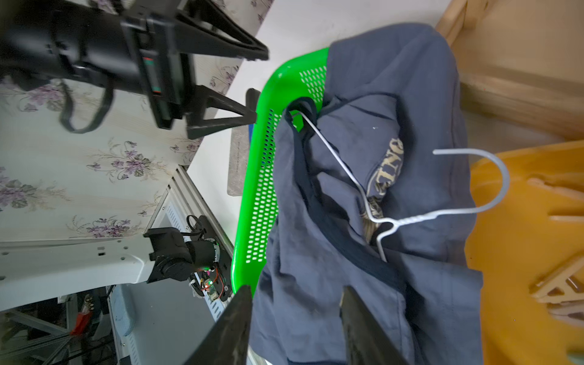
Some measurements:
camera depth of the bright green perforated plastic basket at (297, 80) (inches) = 14
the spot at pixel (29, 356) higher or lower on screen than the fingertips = lower
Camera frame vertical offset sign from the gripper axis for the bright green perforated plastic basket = up
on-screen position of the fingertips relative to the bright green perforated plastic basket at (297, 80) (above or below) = below
